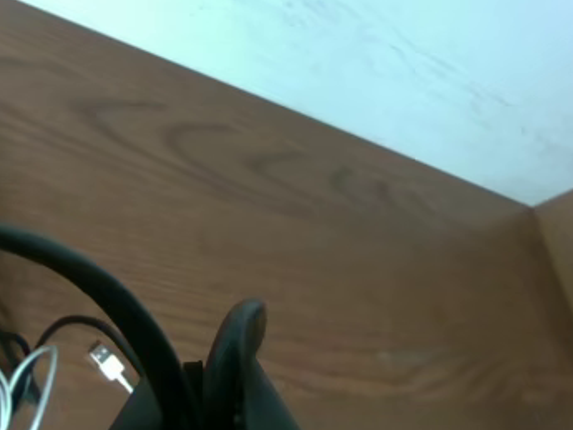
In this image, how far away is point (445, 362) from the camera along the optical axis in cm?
68.8

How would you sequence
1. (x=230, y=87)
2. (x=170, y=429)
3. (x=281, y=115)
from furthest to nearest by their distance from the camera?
(x=281, y=115) → (x=230, y=87) → (x=170, y=429)

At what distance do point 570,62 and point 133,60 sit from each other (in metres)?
0.53

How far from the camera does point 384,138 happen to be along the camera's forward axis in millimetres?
789

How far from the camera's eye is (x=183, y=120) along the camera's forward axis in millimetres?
549

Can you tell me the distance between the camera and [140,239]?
1.496ft

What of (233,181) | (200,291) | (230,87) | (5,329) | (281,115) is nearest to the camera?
(5,329)

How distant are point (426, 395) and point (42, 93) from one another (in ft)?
1.69

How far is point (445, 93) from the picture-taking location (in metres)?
0.72

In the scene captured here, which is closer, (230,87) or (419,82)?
(230,87)

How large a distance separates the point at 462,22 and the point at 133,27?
0.35m

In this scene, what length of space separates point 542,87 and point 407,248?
0.27 m

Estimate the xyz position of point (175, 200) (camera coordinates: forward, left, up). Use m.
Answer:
(0.500, 0.105, 0.014)

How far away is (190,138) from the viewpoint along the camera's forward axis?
54.7 centimetres

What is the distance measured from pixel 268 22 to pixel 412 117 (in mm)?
281

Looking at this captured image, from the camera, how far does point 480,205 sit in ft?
3.10

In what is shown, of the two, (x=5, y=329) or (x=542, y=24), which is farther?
(x=542, y=24)

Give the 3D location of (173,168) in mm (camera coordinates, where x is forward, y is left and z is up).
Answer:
(514, 110, 45)

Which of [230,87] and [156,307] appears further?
[230,87]

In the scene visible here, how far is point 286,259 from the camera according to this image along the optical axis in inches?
22.51

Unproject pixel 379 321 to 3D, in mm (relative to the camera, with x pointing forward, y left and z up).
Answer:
(634, -102, -119)

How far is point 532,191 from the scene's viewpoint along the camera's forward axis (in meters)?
1.03

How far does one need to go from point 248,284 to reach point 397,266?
0.26 m
